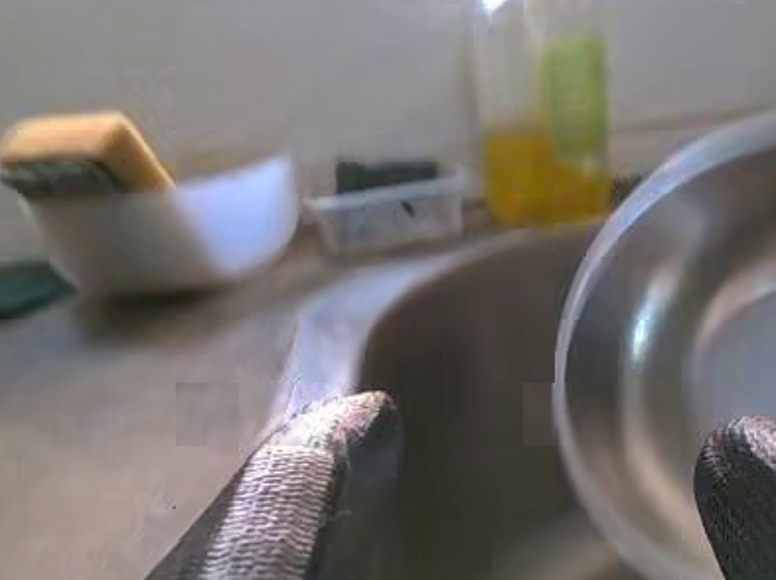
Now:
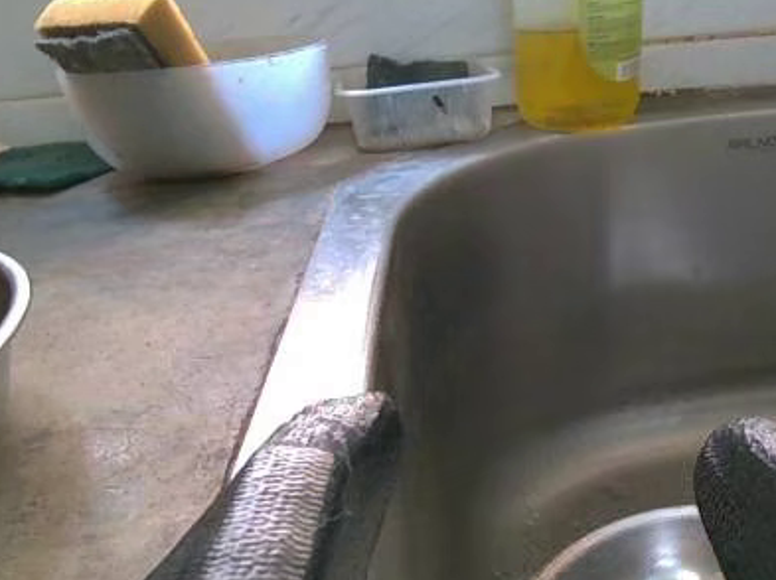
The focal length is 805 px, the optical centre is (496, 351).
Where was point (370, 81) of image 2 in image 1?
[339, 183]
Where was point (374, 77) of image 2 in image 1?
[343, 178]
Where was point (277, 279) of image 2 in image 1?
[244, 414]
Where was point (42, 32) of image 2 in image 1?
[3, 164]
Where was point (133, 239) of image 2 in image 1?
[95, 373]
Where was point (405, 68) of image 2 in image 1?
[374, 169]
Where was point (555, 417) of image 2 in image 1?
[545, 515]
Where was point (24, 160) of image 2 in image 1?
out of view
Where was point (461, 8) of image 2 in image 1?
[426, 108]
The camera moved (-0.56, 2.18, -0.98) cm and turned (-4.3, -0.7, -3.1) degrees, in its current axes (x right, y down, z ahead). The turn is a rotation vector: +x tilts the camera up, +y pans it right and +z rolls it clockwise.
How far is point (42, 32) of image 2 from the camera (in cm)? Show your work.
Match in image 1: (3, 164)
Lens distortion: small
With the camera's turn undone = (3, 164) rotated by (4.3, 0.7, 3.1) degrees = (18, 74)
Parallax in y = 74 - 32 = 42 px
Pixels from centre = 74 - 351 = -277 px
Depth = (focal length · move down - pixels from centre · move ahead) / parallax = (805 · 2.18 - (-277) · (-0.98)) / 42 = (1754.9 - 271.46) / 42 = 1483.44 / 42 = 35.3 cm
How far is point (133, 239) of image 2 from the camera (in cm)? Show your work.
Match in image 1: (95, 373)
Lens distortion: small
With the camera's turn undone = (95, 373) rotated by (4.3, 0.7, 3.1) degrees = (108, 291)
Parallax in y = 291 - 239 = 52 px
Pixels from centre = 291 - 351 = -60 px
Depth = (focal length · move down - pixels from centre · move ahead) / parallax = (805 · 2.18 - (-60) · (-0.98)) / 52 = (1754.9 - 58.8) / 52 = 1696.1 / 52 = 32.6 cm
